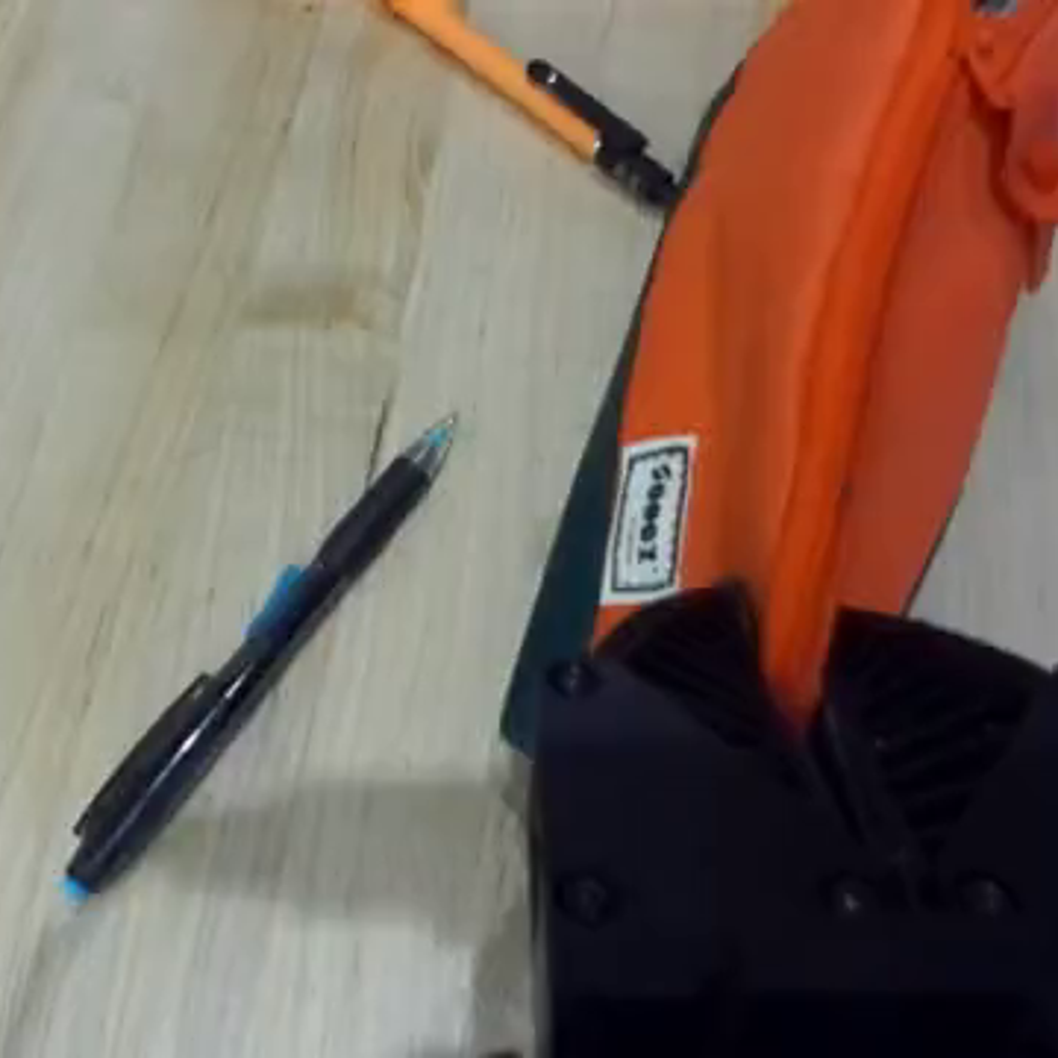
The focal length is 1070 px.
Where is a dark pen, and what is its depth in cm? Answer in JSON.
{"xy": [265, 653], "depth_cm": 26.1}
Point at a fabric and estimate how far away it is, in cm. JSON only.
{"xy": [847, 354], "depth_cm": 19.1}
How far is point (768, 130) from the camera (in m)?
0.22
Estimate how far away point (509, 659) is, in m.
0.27
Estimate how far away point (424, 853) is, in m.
0.25
